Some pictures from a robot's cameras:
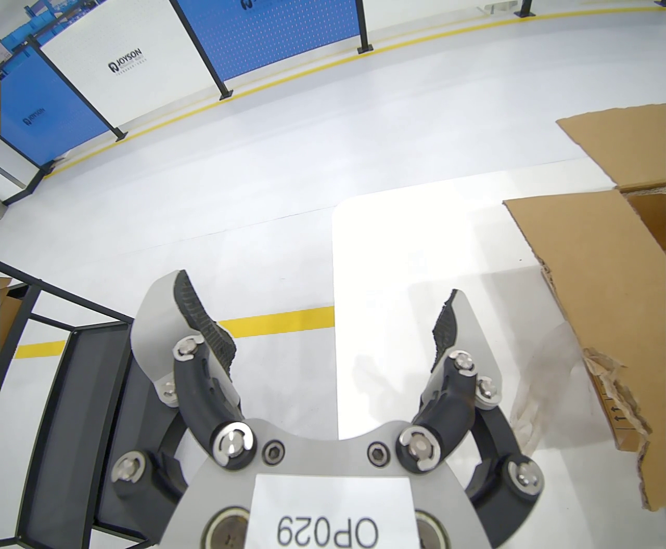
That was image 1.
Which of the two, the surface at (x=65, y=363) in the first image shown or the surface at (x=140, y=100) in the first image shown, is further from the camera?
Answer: the surface at (x=140, y=100) in the first image shown
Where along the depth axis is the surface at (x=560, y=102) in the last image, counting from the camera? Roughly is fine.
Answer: 4ft
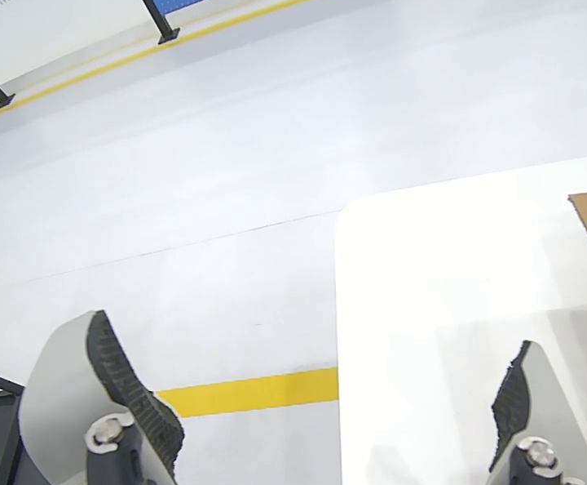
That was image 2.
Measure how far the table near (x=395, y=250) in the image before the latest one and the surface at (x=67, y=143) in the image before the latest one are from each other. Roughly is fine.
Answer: 13ft
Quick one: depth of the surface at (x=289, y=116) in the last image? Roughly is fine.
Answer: 6ft
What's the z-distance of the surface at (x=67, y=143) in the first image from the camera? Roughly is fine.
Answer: 8ft
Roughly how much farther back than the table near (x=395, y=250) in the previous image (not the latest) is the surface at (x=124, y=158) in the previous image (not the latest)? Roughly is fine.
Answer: 6ft
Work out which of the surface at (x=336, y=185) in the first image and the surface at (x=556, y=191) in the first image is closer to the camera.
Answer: the surface at (x=556, y=191) in the first image
